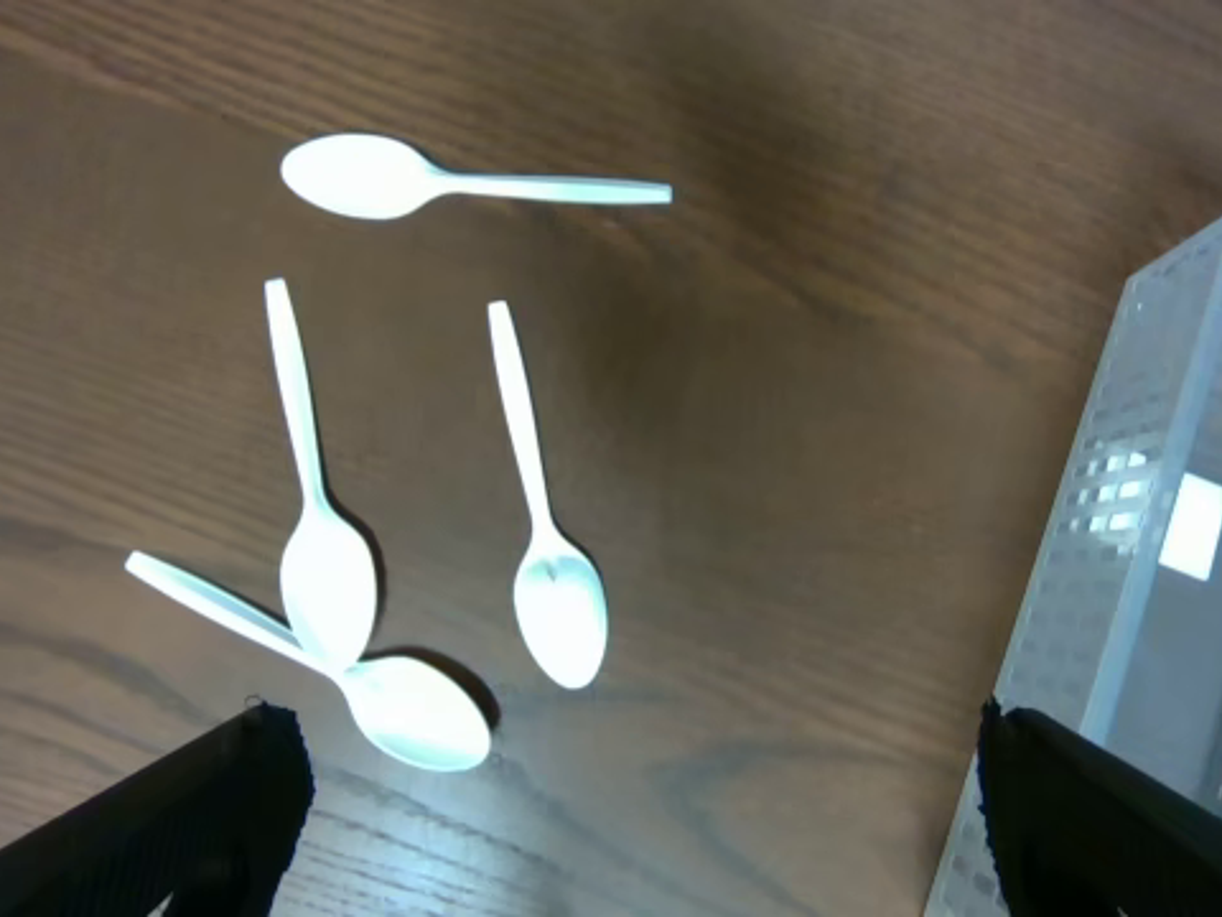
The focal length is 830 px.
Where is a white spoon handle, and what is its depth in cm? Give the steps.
Pixel: (281, 314)
Opposite edges: (276, 278), (313, 502)
Size in pixels = √((313 − 276)² + (502 − 278)²) = 227 px
Physical size ≈ 10.0 cm
Depth = focal length × physical size ÷ size in pixels = 830 × 10.0 ÷ 227 = 36.6 cm
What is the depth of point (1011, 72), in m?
0.407
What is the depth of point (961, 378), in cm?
38.4
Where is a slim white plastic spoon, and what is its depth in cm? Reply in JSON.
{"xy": [416, 714], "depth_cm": 33.7}
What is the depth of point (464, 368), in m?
0.363
